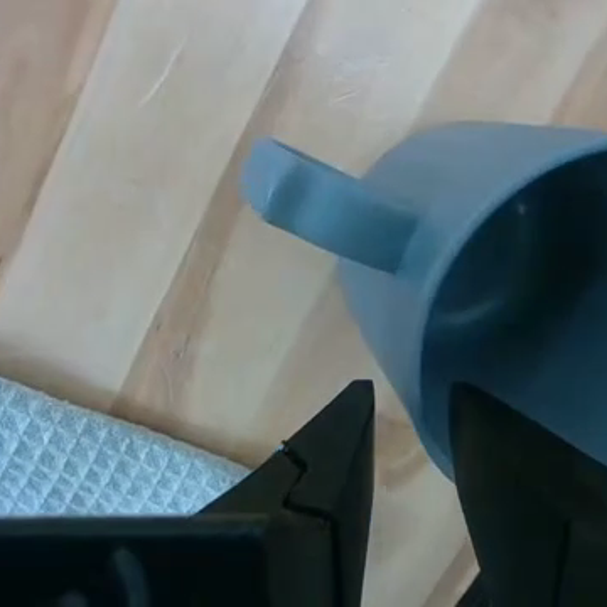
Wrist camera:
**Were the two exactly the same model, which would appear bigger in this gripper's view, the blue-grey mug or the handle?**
The handle

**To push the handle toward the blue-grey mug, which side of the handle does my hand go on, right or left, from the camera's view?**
Left

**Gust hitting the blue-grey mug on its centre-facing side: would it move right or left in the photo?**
Right

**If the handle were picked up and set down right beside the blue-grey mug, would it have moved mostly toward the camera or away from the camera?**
Away from the camera

